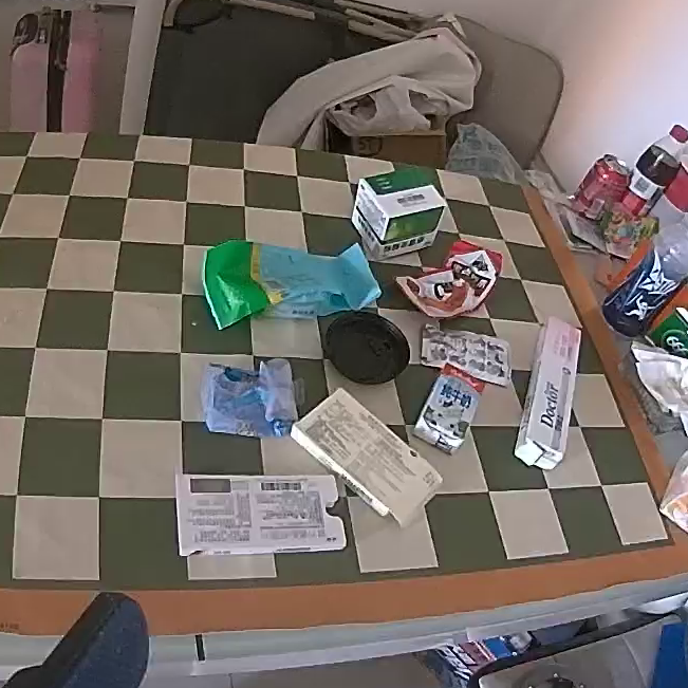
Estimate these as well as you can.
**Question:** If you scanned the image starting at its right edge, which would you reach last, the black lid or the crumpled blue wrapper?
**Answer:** the crumpled blue wrapper

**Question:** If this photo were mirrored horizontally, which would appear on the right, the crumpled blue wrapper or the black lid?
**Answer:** the crumpled blue wrapper

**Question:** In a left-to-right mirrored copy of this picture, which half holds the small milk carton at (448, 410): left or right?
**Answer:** left

